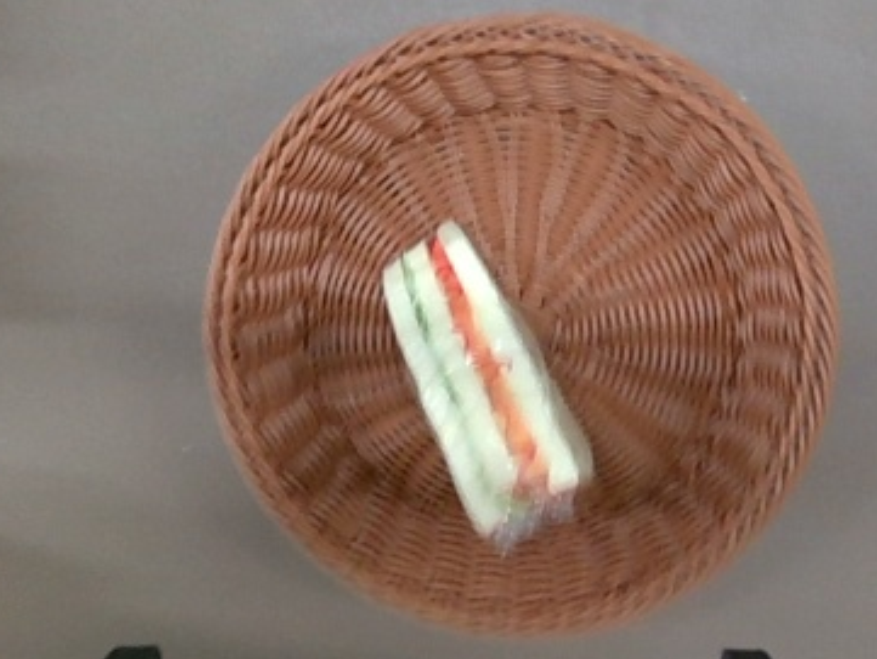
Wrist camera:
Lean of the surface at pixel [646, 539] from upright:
40 degrees
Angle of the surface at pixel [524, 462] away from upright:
54 degrees
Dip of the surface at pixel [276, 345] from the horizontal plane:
58 degrees
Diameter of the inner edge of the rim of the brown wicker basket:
27.6 cm
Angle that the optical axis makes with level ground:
78 degrees
